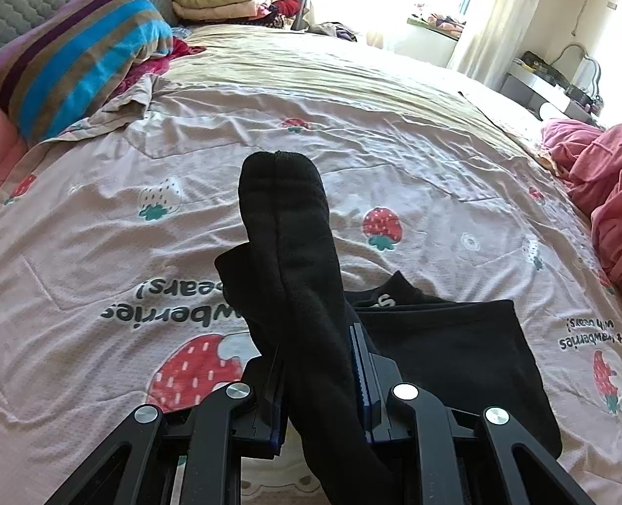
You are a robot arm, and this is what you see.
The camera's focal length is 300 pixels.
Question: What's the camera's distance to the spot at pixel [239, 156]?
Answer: In camera coordinates, the spot at pixel [239, 156] has a depth of 0.43 m.

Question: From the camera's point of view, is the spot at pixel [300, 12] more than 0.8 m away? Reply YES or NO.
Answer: YES

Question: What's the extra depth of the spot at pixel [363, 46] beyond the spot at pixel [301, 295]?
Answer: Along the viewing axis, the spot at pixel [363, 46] lies beyond the spot at pixel [301, 295] by 1.14 m.

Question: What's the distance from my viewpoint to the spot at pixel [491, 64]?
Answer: As far as I can tell, the spot at pixel [491, 64] is 2.05 m from the camera.

